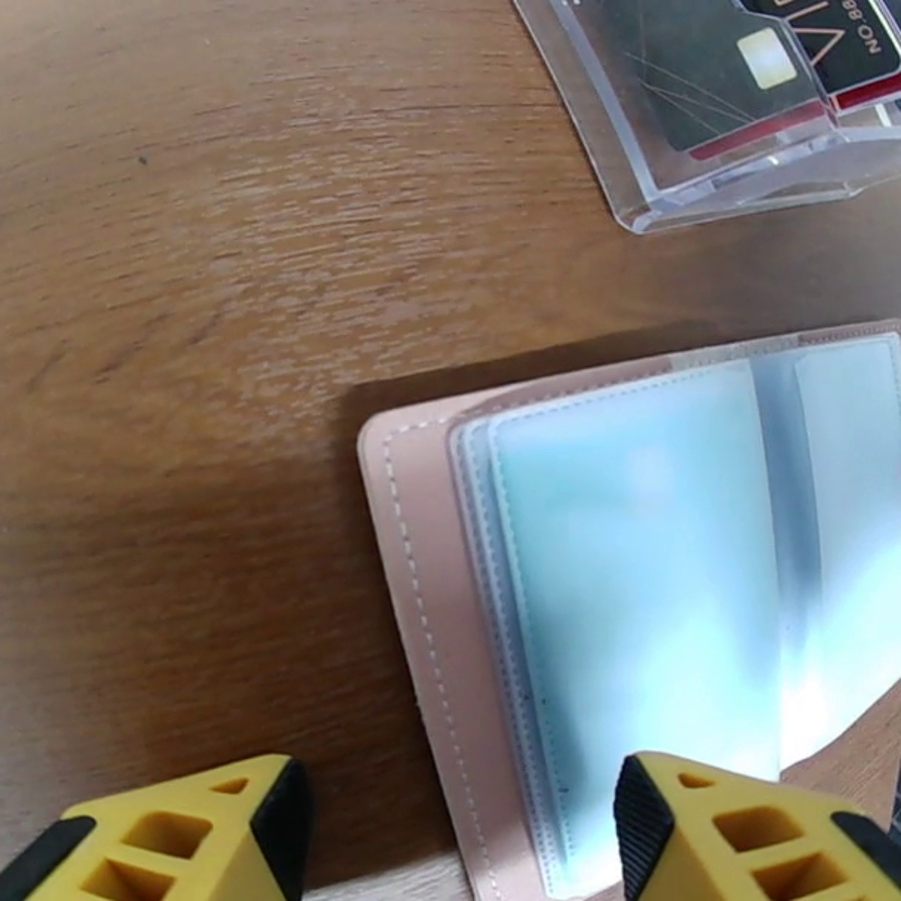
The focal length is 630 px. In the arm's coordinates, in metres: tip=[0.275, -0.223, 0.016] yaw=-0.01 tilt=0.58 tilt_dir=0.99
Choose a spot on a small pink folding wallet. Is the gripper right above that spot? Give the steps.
Small pink folding wallet: pixel (643, 554)
Going straight down, the gripper lands at: (473, 757)
Error right in the picture ≈ 0.028 m
Error up in the picture ≈ 0.033 m
Picture right, in the arm's axes = (cos(yaw), sin(yaw)) = (cos(-0.01), sin(-0.01)) = (1.000, -0.010)
Picture up, in the arm's axes = (-sin(yaw), cos(yaw)) = (0.010, 1.000)
Move = error right * picture right + error up * picture up = 0.028 * (1.000, -0.010) + 0.033 * (0.010, 1.000) = (0.028, 0.033) m
Target = tip + move = (0.275, -0.223) + (0.028, 0.033) = (0.303, -0.190) m
Distance to move = sqrt(0.028^2 + 0.033^2) = 0.043 m
Lined up (within 0.02 m)? 0.043 >= 0.02, so no
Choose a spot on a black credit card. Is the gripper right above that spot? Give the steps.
Black credit card: pixel (861, 64)
Going straight down, the gripper lands at: (473, 757)
Error right in the picture ≈ 0.048 m
Error up in the picture ≈ 0.112 m
Picture right, in the arm's axes = (cos(yaw), sin(yaw)) = (cos(-0.01), sin(-0.01)) = (1.000, -0.010)
Picture up, in the arm's axes = (-sin(yaw), cos(yaw)) = (0.010, 1.000)
Move = error right * picture right + error up * picture up = 0.048 * (1.000, -0.010) + 0.112 * (0.010, 1.000) = (0.049, 0.112) m
Target = tip + move = (0.275, -0.223) + (0.049, 0.112) = (0.324, -0.111) m
Distance to move = sqrt(0.049^2 + 0.112^2) = 0.122 m
Lined up (within 0.02 m)? 0.122 >= 0.02, so no
